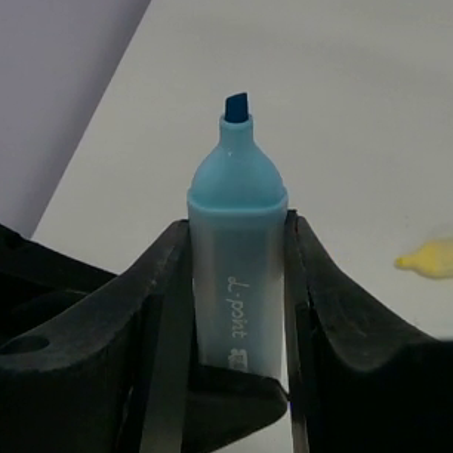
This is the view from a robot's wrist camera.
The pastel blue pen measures 2.1 cm across.
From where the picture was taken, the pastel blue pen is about 13.0 cm away.
